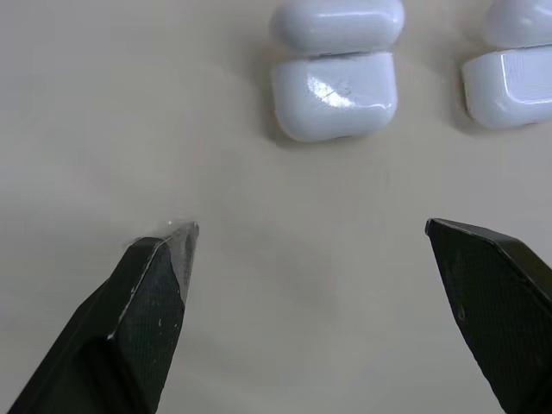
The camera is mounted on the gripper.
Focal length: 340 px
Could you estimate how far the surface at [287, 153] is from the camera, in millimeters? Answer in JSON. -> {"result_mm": 140}
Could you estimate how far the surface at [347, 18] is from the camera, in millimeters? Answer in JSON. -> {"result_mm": 110}
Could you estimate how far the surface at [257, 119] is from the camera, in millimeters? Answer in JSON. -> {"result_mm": 139}
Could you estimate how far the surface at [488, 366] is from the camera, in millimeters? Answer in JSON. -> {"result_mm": 73}
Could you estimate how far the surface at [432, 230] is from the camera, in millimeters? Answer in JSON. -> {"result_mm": 97}
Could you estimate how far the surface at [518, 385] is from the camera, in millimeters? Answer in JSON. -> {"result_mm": 64}
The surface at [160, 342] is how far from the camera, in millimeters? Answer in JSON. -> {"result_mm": 71}
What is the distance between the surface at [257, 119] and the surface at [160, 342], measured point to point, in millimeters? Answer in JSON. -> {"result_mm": 96}
